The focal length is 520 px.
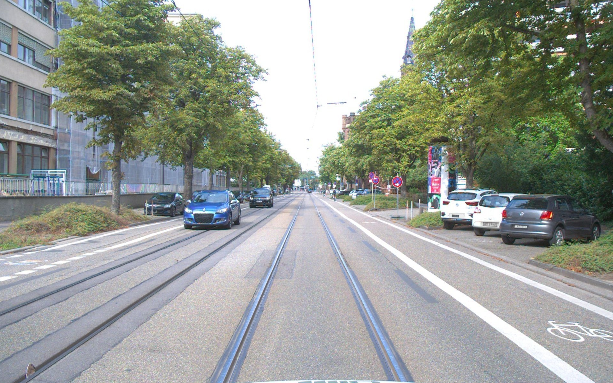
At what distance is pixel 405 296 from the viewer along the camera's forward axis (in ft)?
24.9

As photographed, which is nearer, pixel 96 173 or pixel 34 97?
pixel 34 97

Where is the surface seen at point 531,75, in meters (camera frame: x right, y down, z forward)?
(7.20, -3.53, 16.48)

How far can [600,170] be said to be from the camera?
66.2 feet

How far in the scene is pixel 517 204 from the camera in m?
15.6

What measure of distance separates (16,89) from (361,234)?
105 ft

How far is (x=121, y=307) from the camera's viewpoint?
6.75 metres

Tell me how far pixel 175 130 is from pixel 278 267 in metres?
24.5

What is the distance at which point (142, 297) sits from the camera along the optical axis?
23.6 ft

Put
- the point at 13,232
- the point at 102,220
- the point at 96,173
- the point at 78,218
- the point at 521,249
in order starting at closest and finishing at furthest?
the point at 521,249, the point at 13,232, the point at 78,218, the point at 102,220, the point at 96,173

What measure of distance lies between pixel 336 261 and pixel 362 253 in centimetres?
176

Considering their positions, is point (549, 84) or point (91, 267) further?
point (549, 84)

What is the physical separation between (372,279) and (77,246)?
9791mm

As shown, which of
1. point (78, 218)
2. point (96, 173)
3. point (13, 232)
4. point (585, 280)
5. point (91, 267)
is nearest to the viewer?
point (585, 280)

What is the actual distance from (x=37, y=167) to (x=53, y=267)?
38.6 metres

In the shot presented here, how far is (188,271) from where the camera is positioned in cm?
969

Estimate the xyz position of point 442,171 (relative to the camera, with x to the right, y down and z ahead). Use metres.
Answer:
(7.50, -1.06, 28.50)

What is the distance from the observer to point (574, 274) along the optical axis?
31.3 feet

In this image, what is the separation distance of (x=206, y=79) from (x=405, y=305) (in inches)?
1262

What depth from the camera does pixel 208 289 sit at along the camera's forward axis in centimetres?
788

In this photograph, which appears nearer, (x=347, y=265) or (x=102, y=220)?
(x=347, y=265)

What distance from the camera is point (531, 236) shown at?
1458 centimetres

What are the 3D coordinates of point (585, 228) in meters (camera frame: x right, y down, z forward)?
(8.26, 1.06, 15.26)
